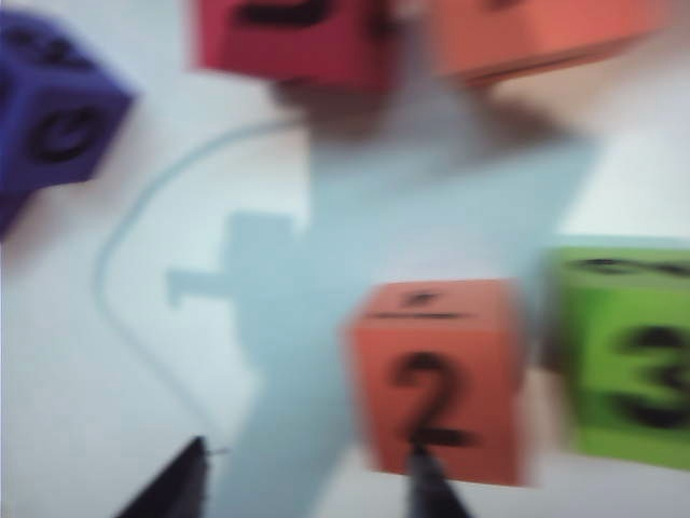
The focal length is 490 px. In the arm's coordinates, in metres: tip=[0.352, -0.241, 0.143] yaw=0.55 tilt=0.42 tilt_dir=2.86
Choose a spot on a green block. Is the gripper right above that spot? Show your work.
Green block: at (623, 297)
Where the gripper would land: (378, 349)
Gap right in the picture ≈ 0.064 m
Gap up in the picture ≈ 0.024 m
Picture right, in the arm's axes = (cos(yaw), sin(yaw)) = (cos(0.55), sin(0.55)) = (0.853, 0.523)
Picture up, in the arm's axes = (-sin(yaw), cos(yaw)) = (-0.523, 0.853)
Move = gap right · picture right + gap up · picture up = 0.064 · (0.853, 0.523) + 0.024 · (-0.523, 0.853) = (0.042, 0.054) m
New position = tip + move = (0.352, -0.241) + (0.042, 0.054) = (0.394, -0.187) m
Length of the move = √(0.042² + 0.054²) = 0.068 m
Lined up (within 0.02 m)? 0.068 ≥ 0.02, so no
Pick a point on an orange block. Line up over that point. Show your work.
Orange block: at (435, 344)
Where the gripper would land: (378, 349)
Gap right in the picture ≈ 0.017 m
Gap up in the picture ≈ 0.004 m
Picture right, in the arm's axes = (cos(yaw), sin(yaw)) = (cos(0.55), sin(0.55)) = (0.853, 0.523)
Picture up, in the arm's axes = (-sin(yaw), cos(yaw)) = (-0.523, 0.853)
Move = gap right · picture right + gap up · picture up = 0.017 · (0.853, 0.523) + 0.004 · (-0.523, 0.853) = (0.012, 0.012) m
New position = tip + move = (0.352, -0.241) + (0.012, 0.012) = (0.364, -0.229) m
Length of the move = √(0.012² + 0.012²) = 0.017 m
Lined up already (within 0.02 m)? 0.017 < 0.02, so yes
